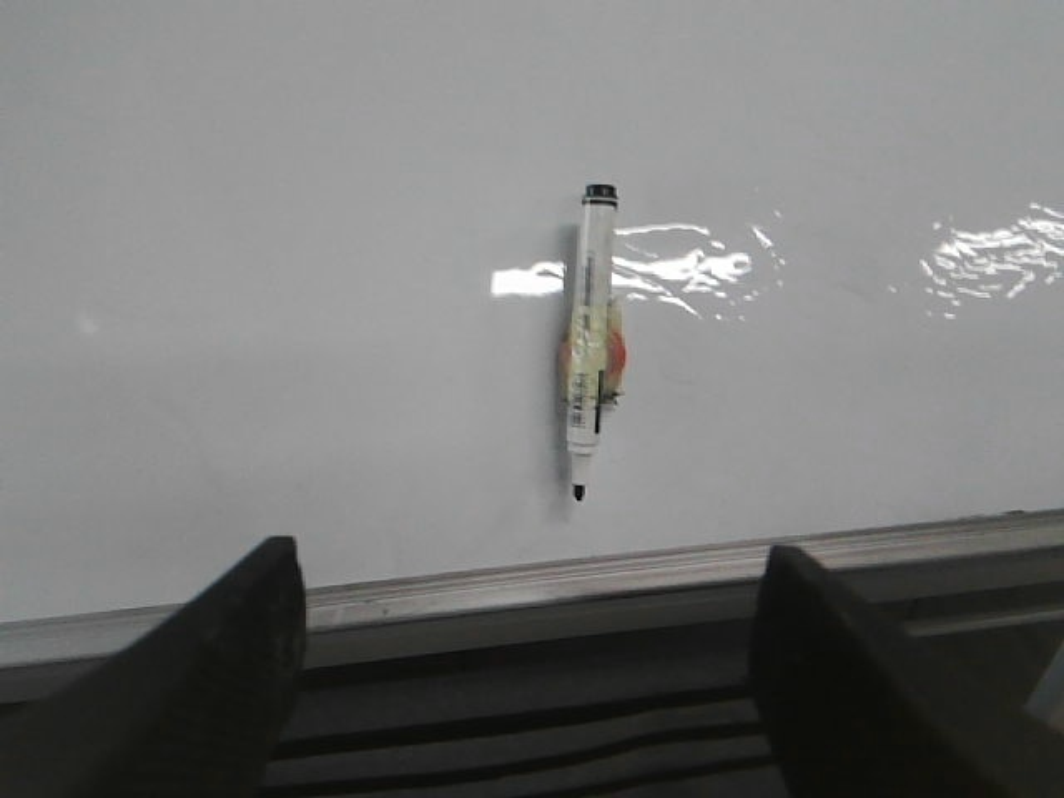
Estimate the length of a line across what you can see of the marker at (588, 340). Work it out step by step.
Real size ≈ 13.4 cm
Edges: (580, 499), (597, 185)
Size in pixels = √((597 - 580)² + (499 - 185)²) = 314 px
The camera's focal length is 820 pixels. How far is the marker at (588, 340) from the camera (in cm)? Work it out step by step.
Distance from the camera = focal length × real size / size in pixels = 820 × 13.4 / 314 = 35.0 cm
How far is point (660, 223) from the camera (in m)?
0.369
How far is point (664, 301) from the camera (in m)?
0.371
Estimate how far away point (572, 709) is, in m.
0.472
